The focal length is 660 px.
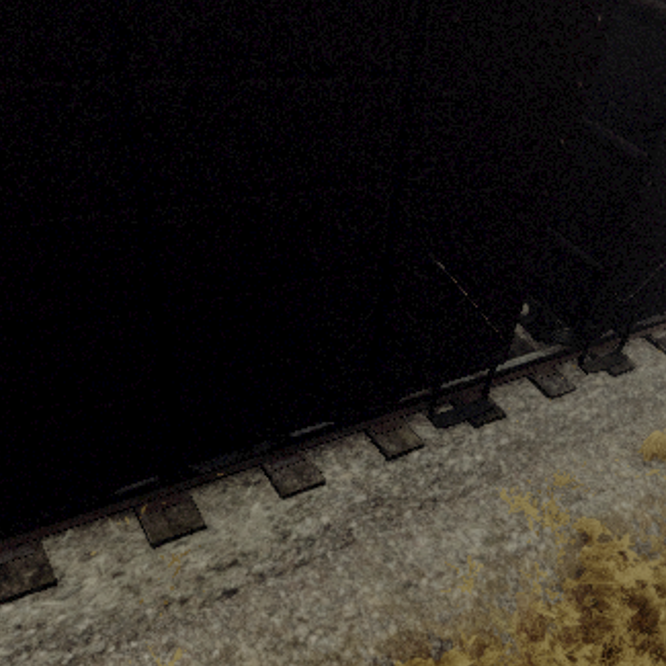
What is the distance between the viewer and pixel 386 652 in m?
4.55

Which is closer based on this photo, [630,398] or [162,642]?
[162,642]

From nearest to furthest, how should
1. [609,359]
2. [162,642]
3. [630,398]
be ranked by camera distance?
[162,642] → [609,359] → [630,398]

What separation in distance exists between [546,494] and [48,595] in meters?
4.11

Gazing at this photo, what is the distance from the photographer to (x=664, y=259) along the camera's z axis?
5.65 meters

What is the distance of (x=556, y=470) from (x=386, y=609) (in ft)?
7.81

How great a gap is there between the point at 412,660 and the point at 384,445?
6.73 feet

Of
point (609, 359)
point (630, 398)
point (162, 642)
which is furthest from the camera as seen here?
point (630, 398)

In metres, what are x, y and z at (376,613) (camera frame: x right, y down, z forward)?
(0.32, 2.15, 4.74)

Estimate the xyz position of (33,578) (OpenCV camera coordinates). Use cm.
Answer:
(-200, 172, 468)

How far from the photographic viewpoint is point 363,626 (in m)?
4.65

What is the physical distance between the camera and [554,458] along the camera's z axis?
6.24m

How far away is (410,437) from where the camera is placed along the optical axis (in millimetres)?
6056

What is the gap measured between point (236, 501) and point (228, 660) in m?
1.33

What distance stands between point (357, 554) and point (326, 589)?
0.41 meters

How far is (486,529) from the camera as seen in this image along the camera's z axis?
5.45 metres

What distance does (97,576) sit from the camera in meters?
4.77

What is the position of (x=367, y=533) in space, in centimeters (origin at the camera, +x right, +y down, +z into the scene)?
(30, 170, 534)

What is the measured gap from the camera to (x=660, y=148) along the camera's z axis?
4.75 meters

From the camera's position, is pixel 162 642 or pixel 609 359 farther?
pixel 609 359

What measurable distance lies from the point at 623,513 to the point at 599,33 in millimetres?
4080

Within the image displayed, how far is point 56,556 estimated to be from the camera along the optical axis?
16.1 feet
